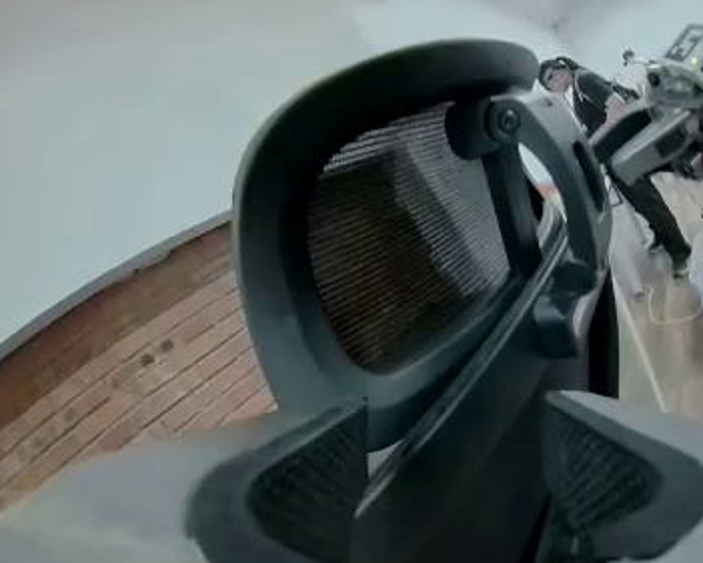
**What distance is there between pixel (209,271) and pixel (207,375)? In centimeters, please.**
Roughly 30.3 centimetres.

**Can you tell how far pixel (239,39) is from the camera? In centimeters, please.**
Roughly 98.5 centimetres.

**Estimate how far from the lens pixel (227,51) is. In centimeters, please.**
Roughly 96.4 centimetres.

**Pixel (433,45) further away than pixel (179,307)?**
No.

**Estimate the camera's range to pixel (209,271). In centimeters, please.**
Roughly 94.0 centimetres.

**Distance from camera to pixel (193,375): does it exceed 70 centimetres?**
Yes.

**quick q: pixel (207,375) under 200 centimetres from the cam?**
Yes.

